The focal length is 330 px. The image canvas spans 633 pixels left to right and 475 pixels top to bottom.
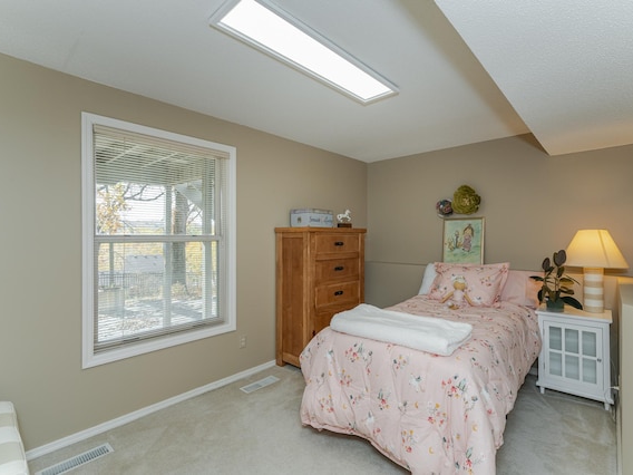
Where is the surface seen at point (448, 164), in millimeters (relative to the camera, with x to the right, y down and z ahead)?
(1595, -878, 3902)

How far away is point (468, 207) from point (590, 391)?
196 cm

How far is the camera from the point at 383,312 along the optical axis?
248 centimetres

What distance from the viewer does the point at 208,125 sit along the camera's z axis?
299cm

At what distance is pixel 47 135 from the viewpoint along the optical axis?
86.9 inches

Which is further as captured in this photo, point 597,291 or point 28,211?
point 597,291

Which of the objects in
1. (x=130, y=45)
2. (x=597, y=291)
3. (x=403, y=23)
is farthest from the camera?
(x=597, y=291)

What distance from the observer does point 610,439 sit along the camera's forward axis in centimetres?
209

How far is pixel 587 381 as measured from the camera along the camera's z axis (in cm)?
255

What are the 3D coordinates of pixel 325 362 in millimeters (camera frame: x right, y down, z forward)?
(69, 862, 2261)

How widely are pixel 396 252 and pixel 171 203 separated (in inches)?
111

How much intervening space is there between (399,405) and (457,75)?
208 centimetres

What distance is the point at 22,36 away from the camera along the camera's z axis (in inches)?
73.6

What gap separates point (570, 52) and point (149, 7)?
6.51ft

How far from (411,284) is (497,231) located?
1.16 metres

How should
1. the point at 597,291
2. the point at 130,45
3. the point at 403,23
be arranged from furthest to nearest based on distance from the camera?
the point at 597,291 > the point at 130,45 > the point at 403,23

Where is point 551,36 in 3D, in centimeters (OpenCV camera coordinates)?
(101, -86, 137)

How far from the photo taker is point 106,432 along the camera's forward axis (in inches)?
93.4

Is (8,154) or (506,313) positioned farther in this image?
(506,313)

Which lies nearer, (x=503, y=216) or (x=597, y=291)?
(x=597, y=291)

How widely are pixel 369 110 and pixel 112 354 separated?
277 cm

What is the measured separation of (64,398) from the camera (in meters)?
2.26

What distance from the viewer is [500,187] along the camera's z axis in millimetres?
3530
